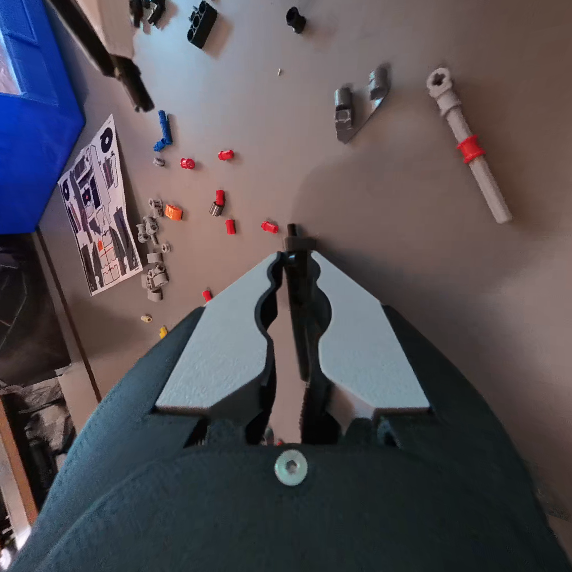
[request] camera-to-point at (290, 408) minus camera-to-point at (445, 326)?
[reply] 6.3 centimeters.
[request] camera-to-point at (350, 66) minus camera-to-point at (527, 263)?
[reply] 2.5 centimeters.
[request] camera-to-point at (180, 97) minus camera-to-point at (407, 18)?
[reply] 8.7 centimeters.
